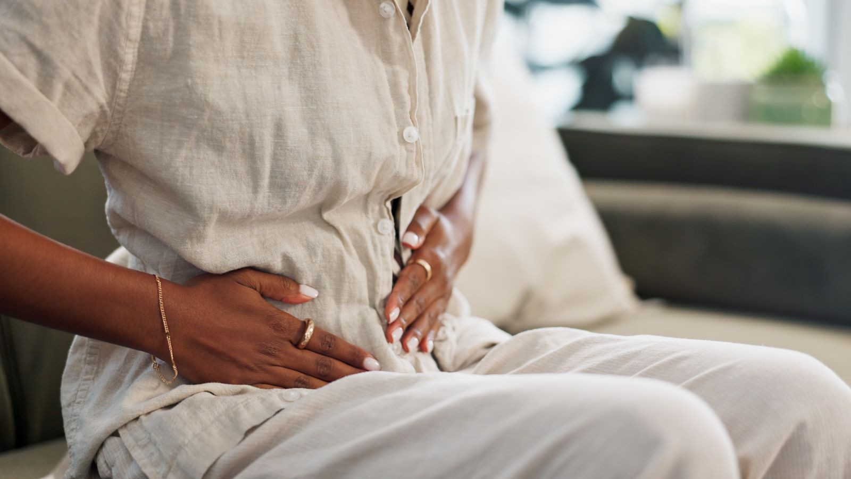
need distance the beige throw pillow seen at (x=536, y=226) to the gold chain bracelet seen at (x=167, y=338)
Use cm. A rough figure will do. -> Approximately 67 cm
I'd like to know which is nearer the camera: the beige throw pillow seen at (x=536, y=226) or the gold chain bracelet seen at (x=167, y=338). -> The gold chain bracelet
